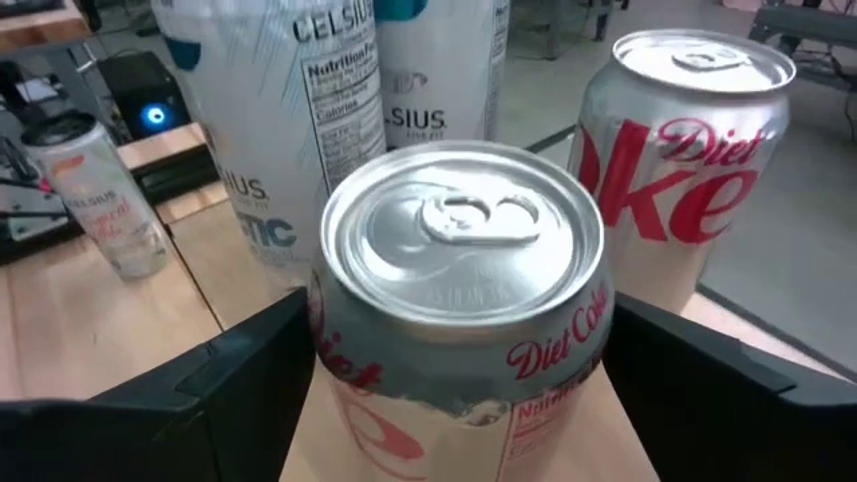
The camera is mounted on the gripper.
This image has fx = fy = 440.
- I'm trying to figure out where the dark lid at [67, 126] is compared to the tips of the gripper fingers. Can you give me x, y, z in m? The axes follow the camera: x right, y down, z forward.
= (-0.310, -0.111, 0.252)
